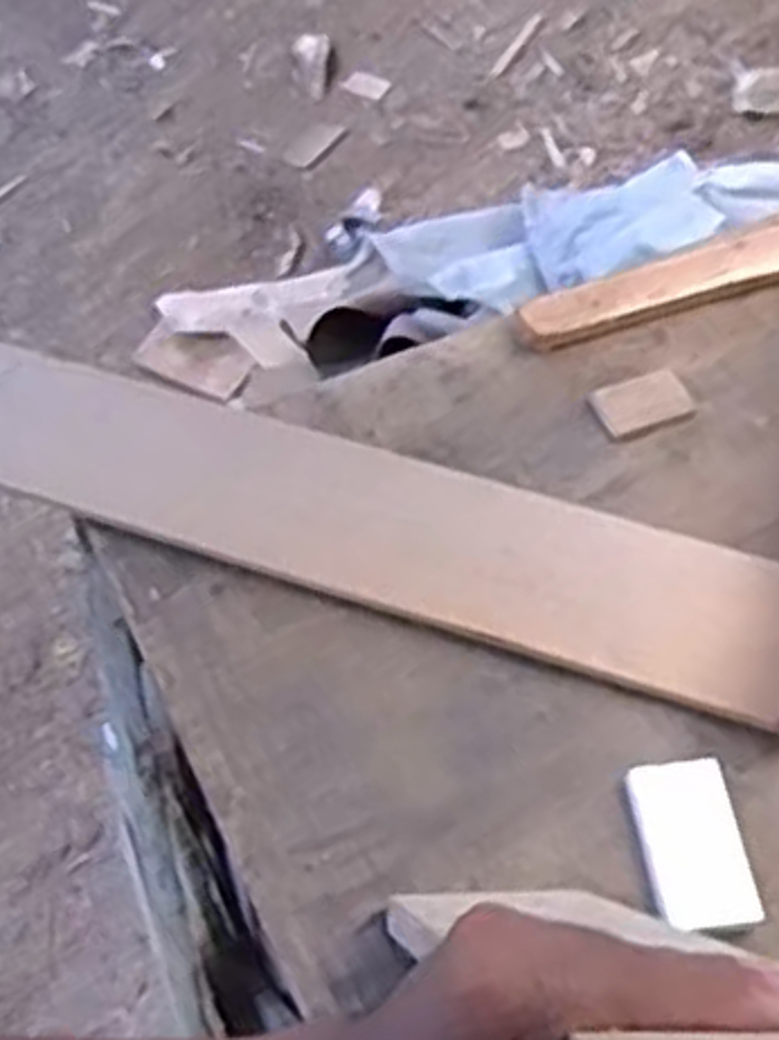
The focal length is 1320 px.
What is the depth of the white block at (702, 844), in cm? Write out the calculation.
Edge pixels: (666, 762), (716, 931)
Real size: about 10.6 cm
Size in the image = sqrt((716 - 666)^2 + (931 - 762)^2) = 176 px
Distance from the camera = focal length * real size / size in the image = 1320 * 10.6 / 176 = 79.5 cm
